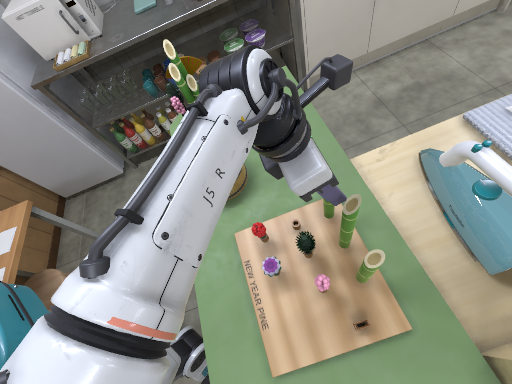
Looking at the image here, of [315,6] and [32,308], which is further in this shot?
[315,6]

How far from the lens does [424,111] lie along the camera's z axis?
5.331 feet

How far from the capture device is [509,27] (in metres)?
1.78

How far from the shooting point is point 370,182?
58.4 centimetres

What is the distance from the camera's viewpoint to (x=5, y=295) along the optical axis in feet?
1.62

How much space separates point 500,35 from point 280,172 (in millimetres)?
2510

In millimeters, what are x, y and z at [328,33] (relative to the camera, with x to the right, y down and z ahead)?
(473, -1033, 1596)

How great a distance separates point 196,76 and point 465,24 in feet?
6.92

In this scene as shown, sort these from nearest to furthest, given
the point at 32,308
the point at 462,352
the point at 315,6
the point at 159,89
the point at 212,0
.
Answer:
the point at 462,352 < the point at 32,308 < the point at 212,0 < the point at 315,6 < the point at 159,89

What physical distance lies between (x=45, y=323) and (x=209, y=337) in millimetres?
434

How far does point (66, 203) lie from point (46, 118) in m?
0.87

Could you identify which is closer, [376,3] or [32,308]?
[32,308]

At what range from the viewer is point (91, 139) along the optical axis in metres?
1.78

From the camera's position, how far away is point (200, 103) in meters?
0.16

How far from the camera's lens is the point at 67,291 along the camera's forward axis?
4.40 inches

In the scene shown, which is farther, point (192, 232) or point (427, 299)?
point (427, 299)

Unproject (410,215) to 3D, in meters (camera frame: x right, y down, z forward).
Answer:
(0.332, 0.051, 0.526)

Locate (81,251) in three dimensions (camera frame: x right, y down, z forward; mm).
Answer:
(-1273, 434, 1787)

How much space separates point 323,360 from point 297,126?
0.40 m

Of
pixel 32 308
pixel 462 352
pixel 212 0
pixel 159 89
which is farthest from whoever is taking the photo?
pixel 159 89

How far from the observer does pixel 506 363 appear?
0.34m

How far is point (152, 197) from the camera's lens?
5.43 inches

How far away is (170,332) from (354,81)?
7.126 feet
